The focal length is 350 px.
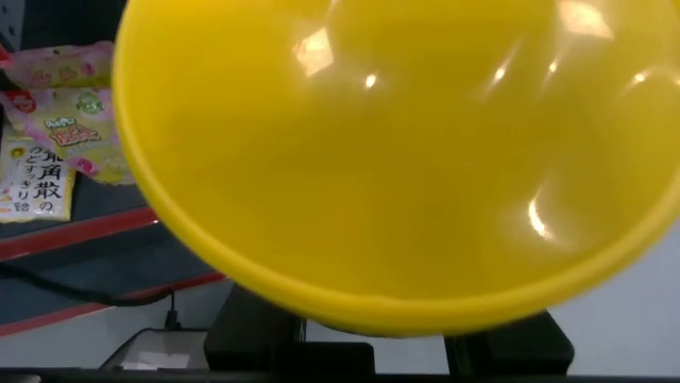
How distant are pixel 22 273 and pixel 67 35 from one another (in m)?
0.799

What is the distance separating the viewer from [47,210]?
64.4 cm

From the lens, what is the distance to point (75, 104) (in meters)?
0.538

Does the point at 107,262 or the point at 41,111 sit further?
the point at 107,262

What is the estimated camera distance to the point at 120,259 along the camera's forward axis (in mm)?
1024

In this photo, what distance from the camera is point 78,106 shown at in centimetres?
53.9

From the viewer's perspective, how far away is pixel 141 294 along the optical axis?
39.90 inches

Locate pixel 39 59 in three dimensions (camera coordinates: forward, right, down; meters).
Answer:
(0.557, -0.472, -0.218)

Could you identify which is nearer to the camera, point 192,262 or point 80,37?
point 80,37

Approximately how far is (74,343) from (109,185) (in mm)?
641

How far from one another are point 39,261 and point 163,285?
1.178 ft

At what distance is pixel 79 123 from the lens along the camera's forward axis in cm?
55.4

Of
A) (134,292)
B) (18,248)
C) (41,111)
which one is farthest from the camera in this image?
(134,292)

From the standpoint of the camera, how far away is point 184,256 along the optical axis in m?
1.030

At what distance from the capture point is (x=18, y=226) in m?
0.647

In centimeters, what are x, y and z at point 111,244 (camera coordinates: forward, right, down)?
(103.2, -66.4, 14.6)

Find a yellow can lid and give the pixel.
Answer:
(404, 149)

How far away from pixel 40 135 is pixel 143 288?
0.577m
